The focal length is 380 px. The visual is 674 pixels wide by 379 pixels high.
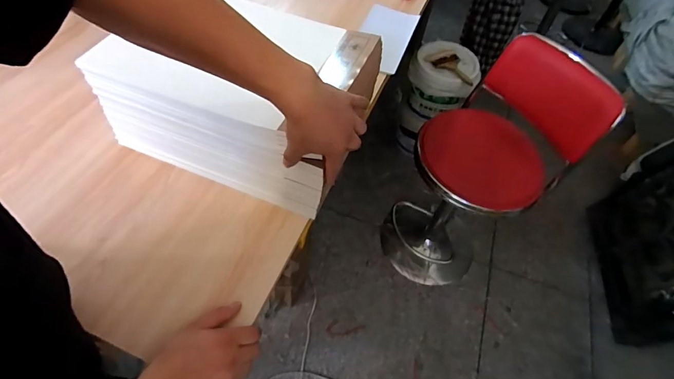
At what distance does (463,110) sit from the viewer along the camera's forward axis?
117.0 centimetres

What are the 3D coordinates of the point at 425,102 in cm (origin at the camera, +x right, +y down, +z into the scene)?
(35.6, -34.8, 150.9)

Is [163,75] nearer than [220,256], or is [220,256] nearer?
[163,75]

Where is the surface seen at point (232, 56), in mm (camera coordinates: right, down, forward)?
(-94, -121, 341)

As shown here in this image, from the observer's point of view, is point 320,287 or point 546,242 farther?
point 546,242

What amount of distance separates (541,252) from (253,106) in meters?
1.503

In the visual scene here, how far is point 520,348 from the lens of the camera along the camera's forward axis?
1.312m

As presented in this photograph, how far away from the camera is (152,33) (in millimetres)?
328

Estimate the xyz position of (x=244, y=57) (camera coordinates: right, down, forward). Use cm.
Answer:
(-8.5, -12.1, 34.3)

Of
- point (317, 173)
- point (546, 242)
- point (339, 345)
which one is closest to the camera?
point (317, 173)

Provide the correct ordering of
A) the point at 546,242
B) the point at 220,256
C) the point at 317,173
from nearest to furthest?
the point at 317,173 → the point at 220,256 → the point at 546,242

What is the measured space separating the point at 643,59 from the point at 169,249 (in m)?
2.275

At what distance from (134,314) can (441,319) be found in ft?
3.596

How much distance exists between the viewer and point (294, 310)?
132.9cm

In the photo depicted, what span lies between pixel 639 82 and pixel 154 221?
2.332 m

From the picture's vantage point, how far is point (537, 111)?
1.027m

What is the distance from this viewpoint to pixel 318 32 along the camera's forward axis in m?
0.631

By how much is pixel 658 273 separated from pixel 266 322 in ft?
4.233

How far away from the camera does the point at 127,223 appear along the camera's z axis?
1.971ft

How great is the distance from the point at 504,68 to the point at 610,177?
3.786ft

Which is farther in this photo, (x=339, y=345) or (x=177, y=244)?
(x=339, y=345)

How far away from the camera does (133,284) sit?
21.39 inches

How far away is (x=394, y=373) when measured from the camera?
1256 mm
